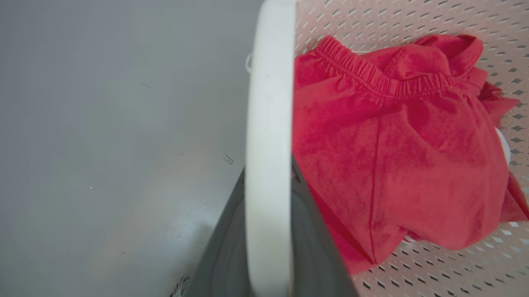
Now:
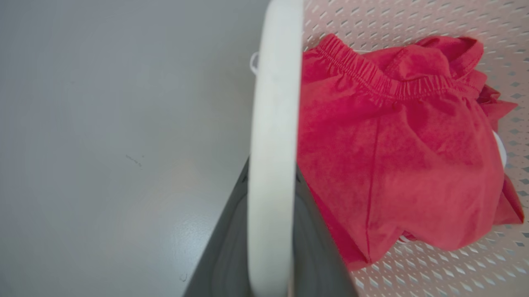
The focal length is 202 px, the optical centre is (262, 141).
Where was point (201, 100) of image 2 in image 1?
[187, 71]
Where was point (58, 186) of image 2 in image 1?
[114, 124]
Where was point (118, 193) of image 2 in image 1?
[147, 125]
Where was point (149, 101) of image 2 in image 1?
[160, 74]
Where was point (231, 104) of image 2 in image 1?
[202, 72]
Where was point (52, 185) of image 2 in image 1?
[111, 123]
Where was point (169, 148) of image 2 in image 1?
[172, 98]
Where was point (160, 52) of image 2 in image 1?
[163, 49]
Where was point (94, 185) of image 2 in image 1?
[134, 122]
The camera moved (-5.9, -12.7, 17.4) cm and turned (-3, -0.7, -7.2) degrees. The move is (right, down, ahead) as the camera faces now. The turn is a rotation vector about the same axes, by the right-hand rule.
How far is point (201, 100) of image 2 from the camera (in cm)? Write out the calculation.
Match in image 1: (187, 71)
Lens distortion: small
Without the rotation = (187, 71) rotated by (3, 0.7, 7.2) degrees = (198, 50)
Disparity in y = 50 - 100 = -50 px
Pixels from centre = 50 - 141 = -91 px
Depth = (focal length * move down - pixels from centre * move ahead) / disparity = (202 * (-12.7) - (-91) * 17.4) / (-50) = (-2565.4 - (-1583.4)) / (-50) = -982 / (-50) = 19.6 cm
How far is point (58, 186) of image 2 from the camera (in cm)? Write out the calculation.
Match in image 1: (114, 124)
Lens distortion: too large to triangulate
Depth ≈ 18.5 cm
